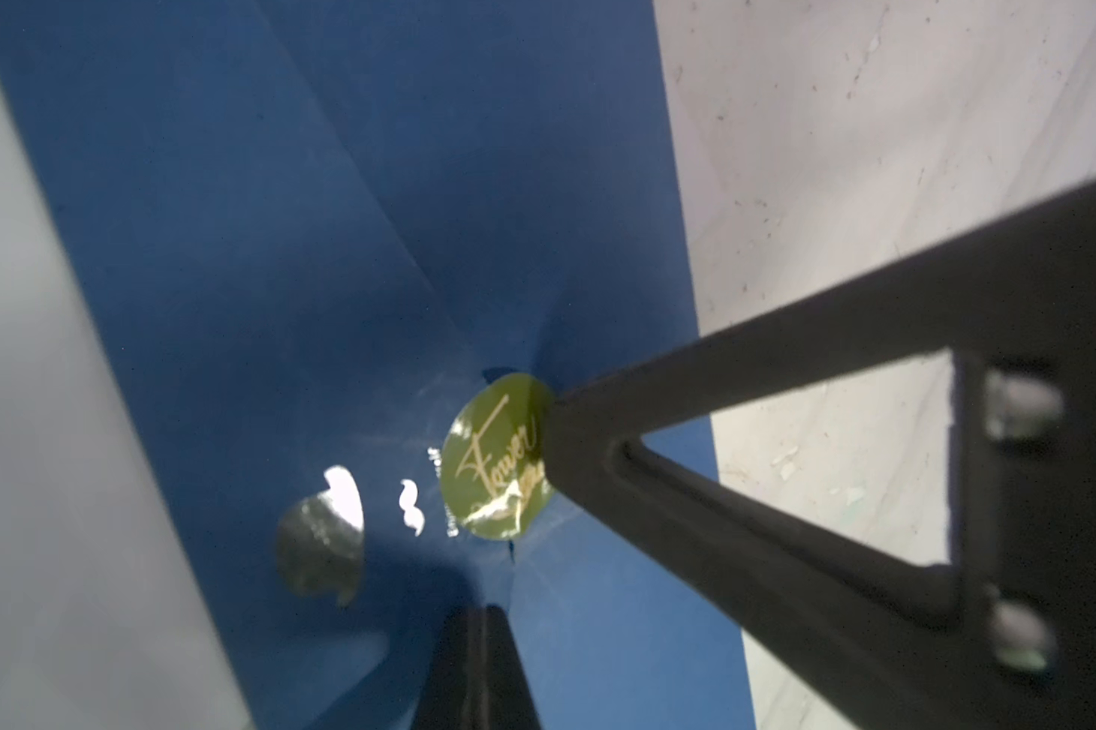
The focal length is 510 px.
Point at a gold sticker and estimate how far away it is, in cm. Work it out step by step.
Position in the image: (497, 458)
Endpoints: (490, 383), (495, 540)
Size in the image = √((495 − 490)² + (540 − 383)²) = 157 px
Actual size ≈ 2.9 cm
Distance = focal length × actual size ÷ size in the image = 510 × 2.9 ÷ 157 = 9.4 cm
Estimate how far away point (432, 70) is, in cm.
8.4
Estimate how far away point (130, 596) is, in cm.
7.5
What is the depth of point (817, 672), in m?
0.065
